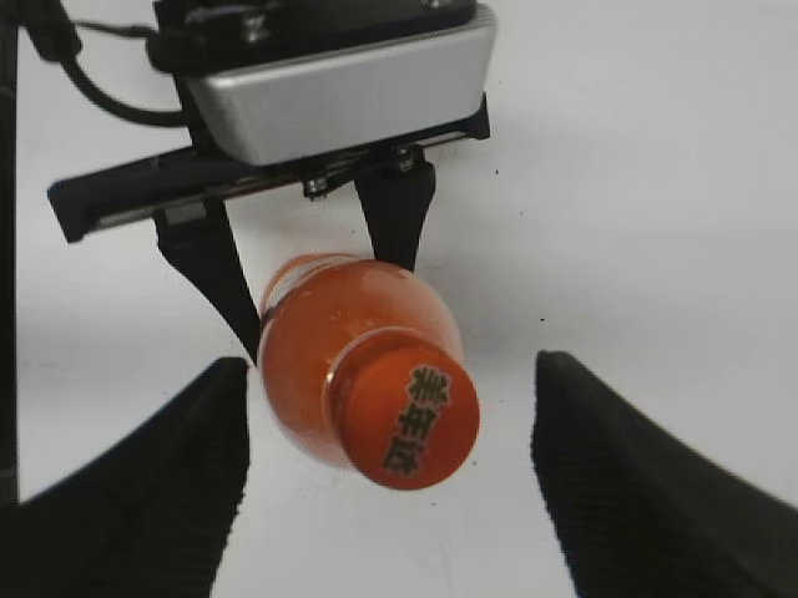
relative position of the orange cap wrt fingertips in gripper coords Move 0.1 inches to the right, 0.0 inches down and 0.0 inches forward.
